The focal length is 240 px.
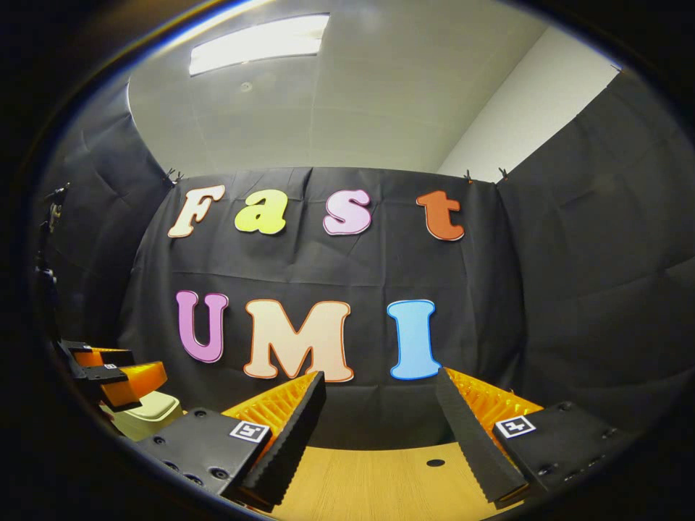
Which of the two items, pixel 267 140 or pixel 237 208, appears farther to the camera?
pixel 267 140

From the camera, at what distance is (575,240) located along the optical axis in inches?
20.02

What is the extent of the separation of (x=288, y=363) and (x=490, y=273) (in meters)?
0.799

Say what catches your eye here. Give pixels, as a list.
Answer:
- bright ceiling light [257,43]
- desk [380,481]

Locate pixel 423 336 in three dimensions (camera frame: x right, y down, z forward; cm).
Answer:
(23.2, 26.7, 65.4)

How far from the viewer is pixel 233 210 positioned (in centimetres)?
90.7

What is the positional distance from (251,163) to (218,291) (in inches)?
94.34

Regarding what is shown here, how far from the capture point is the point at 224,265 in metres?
0.778

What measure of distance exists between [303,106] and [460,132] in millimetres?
1703

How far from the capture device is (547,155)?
0.652m

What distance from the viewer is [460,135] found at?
2047mm

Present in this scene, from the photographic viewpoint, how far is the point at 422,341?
0.645 meters

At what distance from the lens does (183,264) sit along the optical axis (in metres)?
0.778

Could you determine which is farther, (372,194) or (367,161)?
(367,161)

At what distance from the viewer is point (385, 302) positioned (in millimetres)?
718

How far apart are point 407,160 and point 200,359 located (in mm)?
2917

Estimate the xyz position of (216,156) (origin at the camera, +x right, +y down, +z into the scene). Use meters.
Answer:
(-1.624, -1.401, 2.197)
